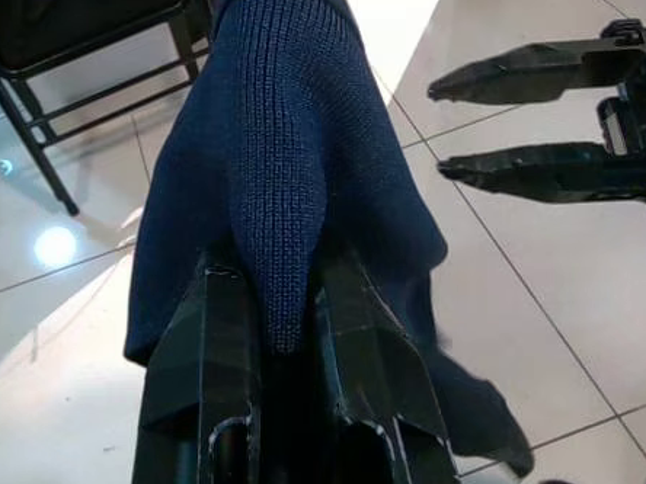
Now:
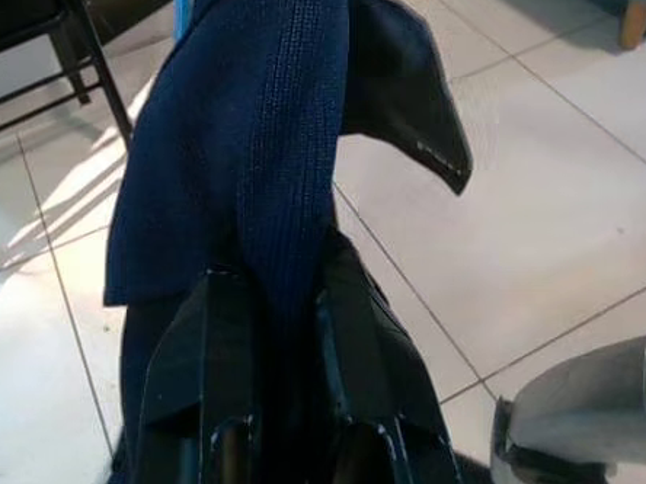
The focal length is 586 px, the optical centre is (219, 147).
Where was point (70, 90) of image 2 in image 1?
[186, 78]
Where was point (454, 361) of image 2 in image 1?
[584, 390]
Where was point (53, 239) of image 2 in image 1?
hidden
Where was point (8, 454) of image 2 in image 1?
[119, 429]
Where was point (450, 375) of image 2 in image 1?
[577, 406]
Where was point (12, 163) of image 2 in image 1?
[127, 144]
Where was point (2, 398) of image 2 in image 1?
[114, 375]
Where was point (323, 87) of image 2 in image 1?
on the gripper
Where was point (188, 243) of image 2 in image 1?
on the gripper
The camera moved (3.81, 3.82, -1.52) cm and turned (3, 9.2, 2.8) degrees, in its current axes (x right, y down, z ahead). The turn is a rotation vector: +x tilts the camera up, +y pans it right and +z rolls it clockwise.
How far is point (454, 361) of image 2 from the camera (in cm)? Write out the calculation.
In image 1: (584, 390)
Lens distortion: small
With the camera's turn undone = (584, 390) rotated by (-3, -9.2, -2.8) degrees = (481, 390)
Shift in y = 390 - 361 = 29 px
Pixels from centre = 390 - 147 = 243 px
Depth = (focal length · move down - pixels from centre · move ahead) / shift = (586 · 3.82 - 243 · (-1.52)) / 29 = (2238.52 - (-369.36)) / 29 = 2607.88 / 29 = 89.9 cm
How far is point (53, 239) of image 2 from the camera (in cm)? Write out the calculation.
In image 1: hidden, so can't triangulate
Depth ≈ 104.4 cm
